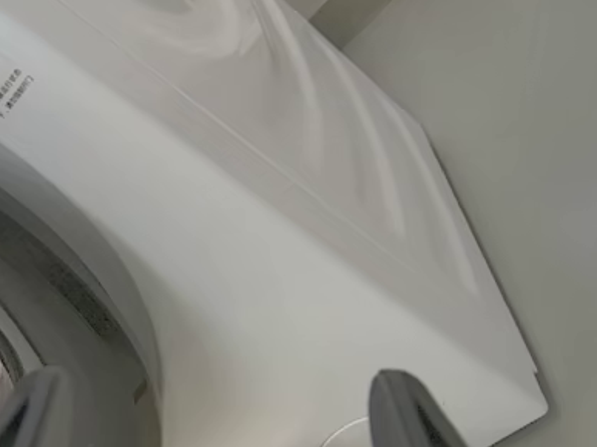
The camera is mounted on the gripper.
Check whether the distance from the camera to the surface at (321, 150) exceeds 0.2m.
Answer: yes
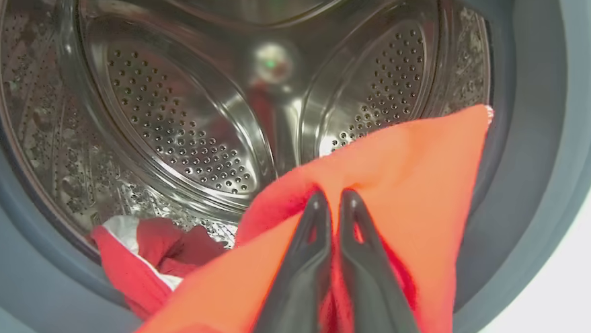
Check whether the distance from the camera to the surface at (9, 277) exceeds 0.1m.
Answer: yes
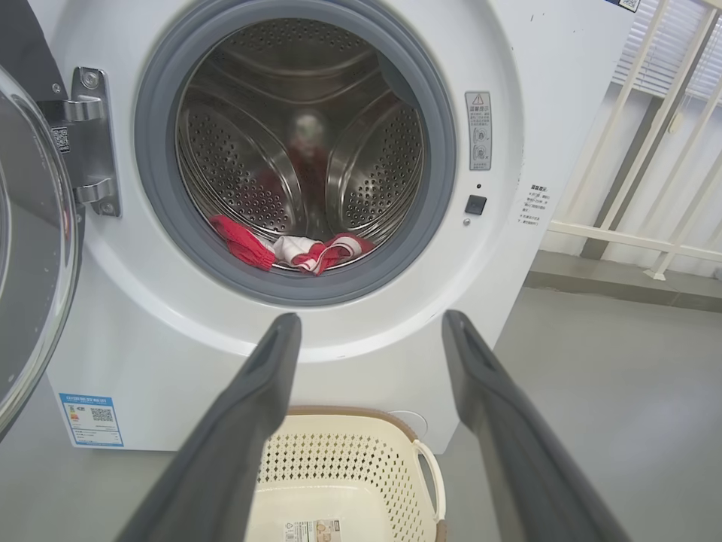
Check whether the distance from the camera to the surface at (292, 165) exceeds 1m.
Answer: no
